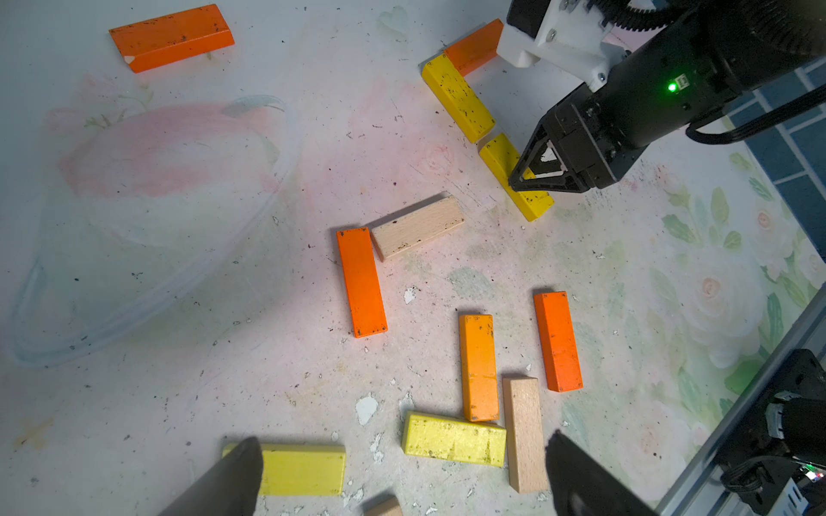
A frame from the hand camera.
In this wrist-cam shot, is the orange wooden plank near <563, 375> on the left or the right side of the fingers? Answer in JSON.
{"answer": "right"}
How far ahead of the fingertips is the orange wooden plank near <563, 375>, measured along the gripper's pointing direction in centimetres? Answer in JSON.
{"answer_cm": 14.2}
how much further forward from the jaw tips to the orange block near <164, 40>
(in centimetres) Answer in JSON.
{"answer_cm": 24.2}
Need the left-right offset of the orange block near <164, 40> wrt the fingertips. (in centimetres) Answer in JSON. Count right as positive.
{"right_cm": -20.4}
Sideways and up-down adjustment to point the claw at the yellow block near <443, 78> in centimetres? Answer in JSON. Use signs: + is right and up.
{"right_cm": 3.9, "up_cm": 12.1}
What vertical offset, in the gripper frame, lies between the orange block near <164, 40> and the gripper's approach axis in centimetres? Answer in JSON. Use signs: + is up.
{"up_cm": 14.2}
